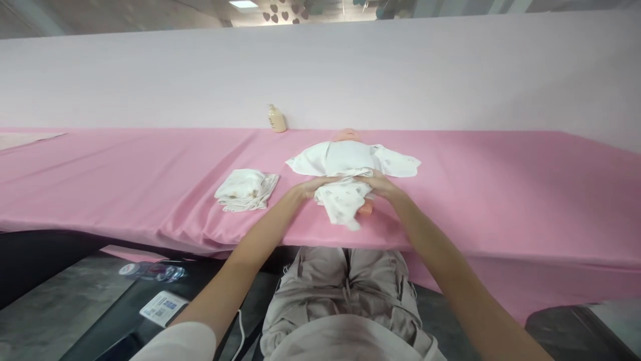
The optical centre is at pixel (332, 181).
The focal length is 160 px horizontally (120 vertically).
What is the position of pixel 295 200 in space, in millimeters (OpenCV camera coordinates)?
(-86, 58, 366)

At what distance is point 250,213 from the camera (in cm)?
39.9

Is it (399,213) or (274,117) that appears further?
(274,117)

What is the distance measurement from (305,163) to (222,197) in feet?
0.914

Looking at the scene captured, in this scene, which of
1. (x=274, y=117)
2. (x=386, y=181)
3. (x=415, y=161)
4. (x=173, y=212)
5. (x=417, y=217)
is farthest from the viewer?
(x=274, y=117)

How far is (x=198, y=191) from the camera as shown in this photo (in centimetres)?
47.1

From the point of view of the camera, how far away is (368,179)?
1.254ft

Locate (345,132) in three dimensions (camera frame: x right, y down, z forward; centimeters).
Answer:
(4.9, -24.6, 60.2)

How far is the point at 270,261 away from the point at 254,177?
0.822 m

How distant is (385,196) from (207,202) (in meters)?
0.476

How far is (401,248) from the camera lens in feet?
1.082

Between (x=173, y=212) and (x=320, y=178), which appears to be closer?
(x=320, y=178)

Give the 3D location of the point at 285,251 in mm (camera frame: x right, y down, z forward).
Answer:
(-273, 538, 905)

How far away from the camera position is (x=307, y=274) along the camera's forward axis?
437 mm

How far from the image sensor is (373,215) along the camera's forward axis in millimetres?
381

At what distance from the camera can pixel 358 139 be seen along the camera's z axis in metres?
0.597

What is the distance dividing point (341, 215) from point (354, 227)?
4.0 cm

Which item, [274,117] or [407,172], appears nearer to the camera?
[407,172]

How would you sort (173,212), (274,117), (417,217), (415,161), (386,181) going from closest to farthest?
(417,217) < (386,181) < (173,212) < (415,161) < (274,117)

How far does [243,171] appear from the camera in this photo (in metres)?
0.478

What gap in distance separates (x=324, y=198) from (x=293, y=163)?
27.7cm

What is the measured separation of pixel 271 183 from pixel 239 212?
5.33 inches

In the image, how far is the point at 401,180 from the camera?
506 millimetres
